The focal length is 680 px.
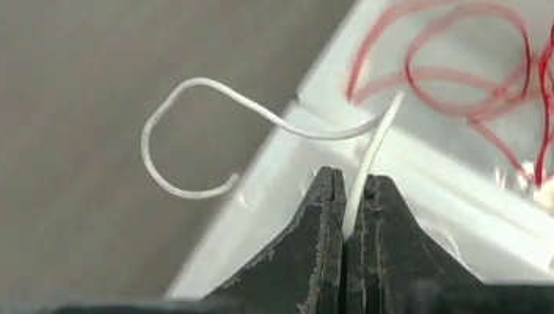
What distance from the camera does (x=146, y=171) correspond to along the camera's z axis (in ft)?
1.194

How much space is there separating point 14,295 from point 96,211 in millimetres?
54

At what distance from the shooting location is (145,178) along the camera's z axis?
36.4 centimetres

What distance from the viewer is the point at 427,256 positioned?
0.094 meters

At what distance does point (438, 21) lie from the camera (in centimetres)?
35.9

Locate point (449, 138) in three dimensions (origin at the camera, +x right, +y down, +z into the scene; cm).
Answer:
(9.1, -0.9, 34.7)

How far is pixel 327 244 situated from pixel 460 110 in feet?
0.879

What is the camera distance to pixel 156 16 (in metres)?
0.383

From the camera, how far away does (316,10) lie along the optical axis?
374 mm

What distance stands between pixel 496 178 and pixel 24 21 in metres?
0.270

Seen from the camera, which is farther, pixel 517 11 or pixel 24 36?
pixel 24 36

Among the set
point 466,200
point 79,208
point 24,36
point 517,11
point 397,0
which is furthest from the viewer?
point 24,36

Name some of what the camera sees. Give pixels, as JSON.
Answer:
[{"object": "white cable", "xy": [261, 110]}]

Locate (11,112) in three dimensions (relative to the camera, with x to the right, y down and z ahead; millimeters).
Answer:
(-138, -25, 379)

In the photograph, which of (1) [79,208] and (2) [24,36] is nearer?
(1) [79,208]

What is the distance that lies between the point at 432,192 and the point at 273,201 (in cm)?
6.3

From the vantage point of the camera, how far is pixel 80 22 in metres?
0.387

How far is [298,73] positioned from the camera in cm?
36.7
